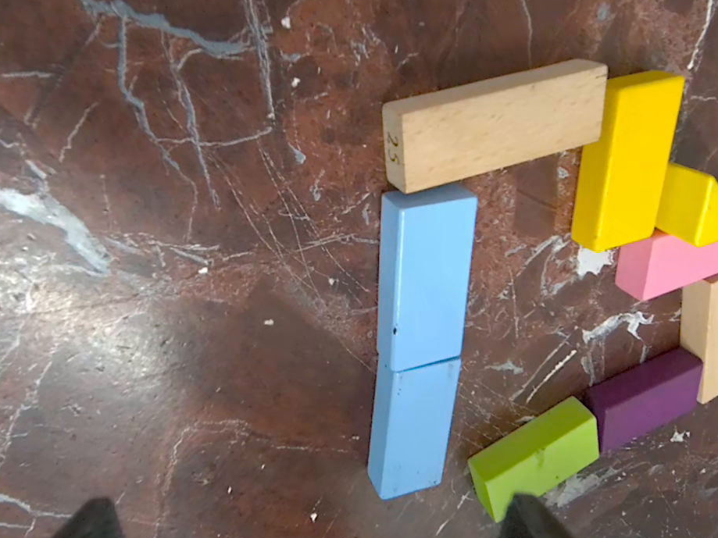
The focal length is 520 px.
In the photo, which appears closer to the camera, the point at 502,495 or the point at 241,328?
the point at 241,328

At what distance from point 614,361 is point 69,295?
0.808 feet

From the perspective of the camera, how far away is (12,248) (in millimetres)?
139

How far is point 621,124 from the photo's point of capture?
19.1cm

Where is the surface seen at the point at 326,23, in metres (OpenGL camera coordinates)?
(-0.010, 0.067, -0.148)

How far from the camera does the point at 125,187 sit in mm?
145

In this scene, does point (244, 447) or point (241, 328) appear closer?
point (241, 328)

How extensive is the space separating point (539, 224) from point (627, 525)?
0.768ft

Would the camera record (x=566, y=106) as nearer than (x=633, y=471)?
Yes

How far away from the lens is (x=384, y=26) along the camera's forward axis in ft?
0.51

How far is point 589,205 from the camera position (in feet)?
0.69

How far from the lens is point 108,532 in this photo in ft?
0.30

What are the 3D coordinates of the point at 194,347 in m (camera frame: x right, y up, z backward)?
(-0.057, -0.024, -0.176)

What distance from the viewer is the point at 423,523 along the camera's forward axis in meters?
0.27

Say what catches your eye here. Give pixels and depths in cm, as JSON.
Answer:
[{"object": "light blue block", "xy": [425, 273], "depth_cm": 18.3}, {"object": "tan block", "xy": [495, 126], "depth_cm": 16.9}]

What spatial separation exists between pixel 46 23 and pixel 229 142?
5.4cm

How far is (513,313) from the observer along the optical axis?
0.23 metres

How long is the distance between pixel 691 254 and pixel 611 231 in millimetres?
51
